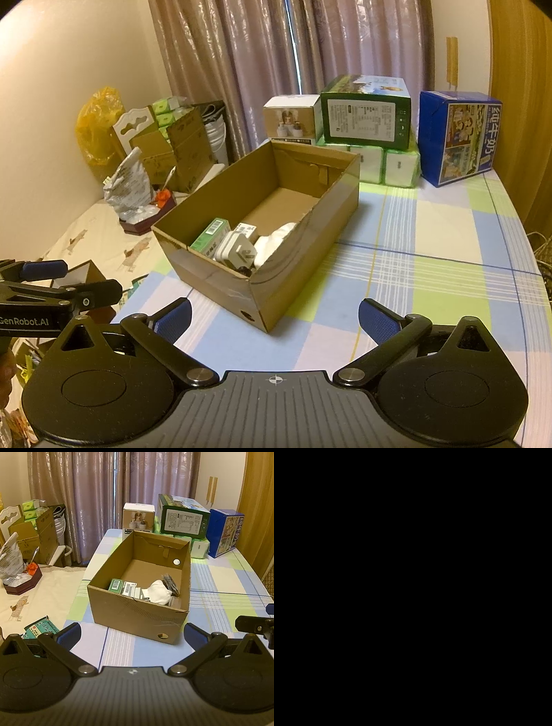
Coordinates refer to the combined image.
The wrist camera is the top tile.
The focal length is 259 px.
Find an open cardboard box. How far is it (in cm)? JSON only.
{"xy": [293, 272], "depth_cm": 36.0}
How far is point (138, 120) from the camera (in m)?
1.314
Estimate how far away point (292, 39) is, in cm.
118.0
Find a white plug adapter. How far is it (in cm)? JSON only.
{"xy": [238, 255], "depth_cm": 41.8}
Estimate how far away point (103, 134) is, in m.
1.166
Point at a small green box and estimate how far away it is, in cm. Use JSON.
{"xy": [210, 236], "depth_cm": 44.9}
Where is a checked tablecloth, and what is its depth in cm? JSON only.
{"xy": [431, 269], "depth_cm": 39.0}
